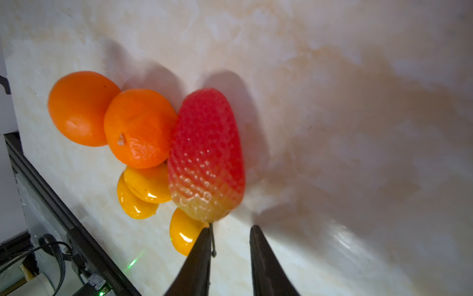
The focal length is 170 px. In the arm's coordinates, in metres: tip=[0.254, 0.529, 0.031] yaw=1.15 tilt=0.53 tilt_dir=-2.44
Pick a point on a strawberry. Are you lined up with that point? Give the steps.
Strawberry: at (206, 153)
Spot straight below the gripper: (238, 220)
Offset right in the picture ≈ -0.002 m
Offset up in the picture ≈ 0.049 m
Picture right, in the arm's axes = (cos(yaw), sin(yaw)) = (cos(1.15), sin(1.15)) = (0.408, 0.913)
Picture up, in the arm's axes = (-sin(yaw), cos(yaw)) = (-0.913, 0.408)
Move = offset right * picture right + offset up * picture up = -0.002 * (0.408, 0.913) + 0.049 * (-0.913, 0.408) = (-0.046, 0.018) m
New position = tip + move = (0.254, 0.529) + (-0.046, 0.018) = (0.208, 0.547) m
Length of the move = sqrt((-0.046)^2 + 0.018^2) = 0.049 m
Lined up (within 0.02 m)? 0.049 >= 0.02, so no
